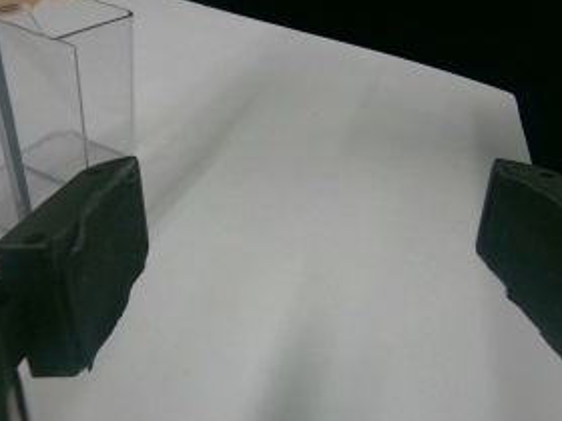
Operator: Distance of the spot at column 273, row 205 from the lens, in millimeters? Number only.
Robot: 249
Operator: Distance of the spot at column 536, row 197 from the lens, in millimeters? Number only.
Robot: 81
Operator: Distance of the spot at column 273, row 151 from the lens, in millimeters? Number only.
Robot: 296
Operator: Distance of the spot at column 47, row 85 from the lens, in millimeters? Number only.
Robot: 171
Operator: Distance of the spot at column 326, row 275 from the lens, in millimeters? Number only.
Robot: 213
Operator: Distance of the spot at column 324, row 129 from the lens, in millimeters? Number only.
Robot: 336
